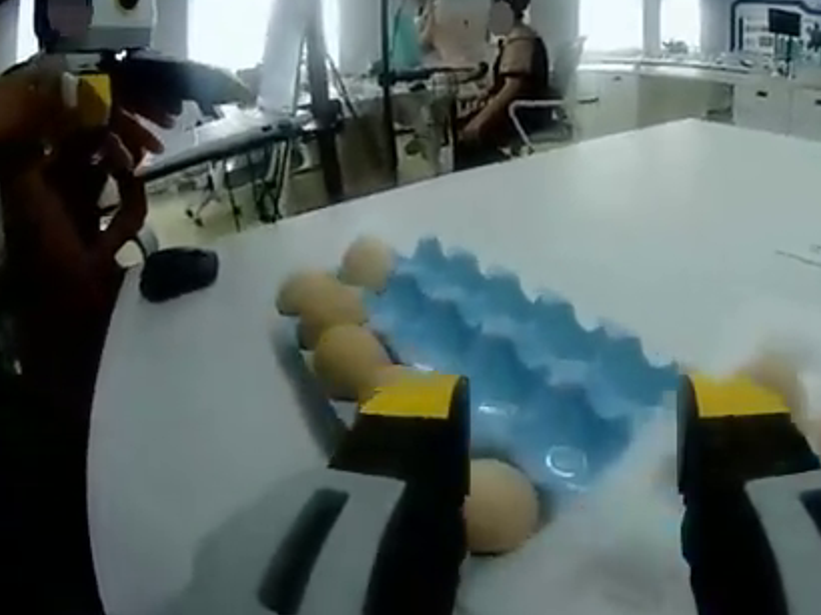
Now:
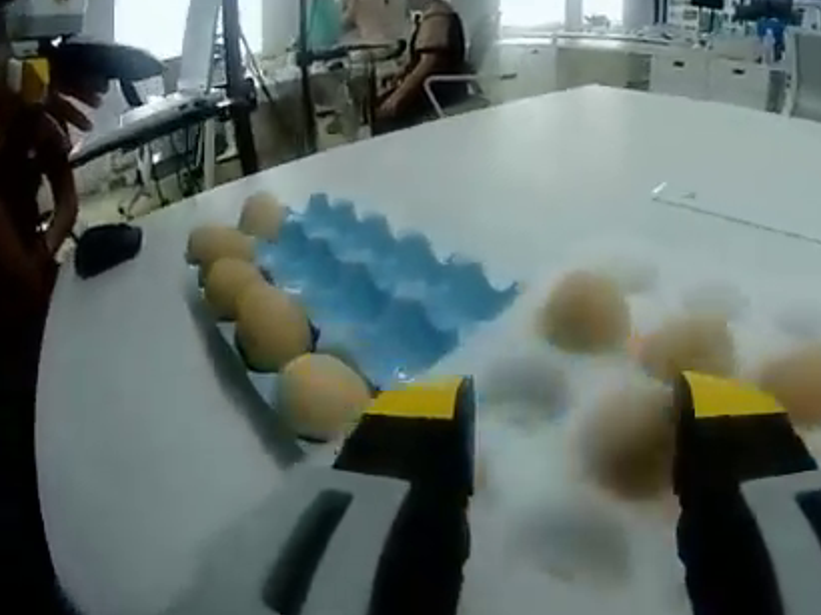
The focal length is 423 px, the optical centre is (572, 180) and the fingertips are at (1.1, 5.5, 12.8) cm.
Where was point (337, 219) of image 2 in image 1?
[426, 256]
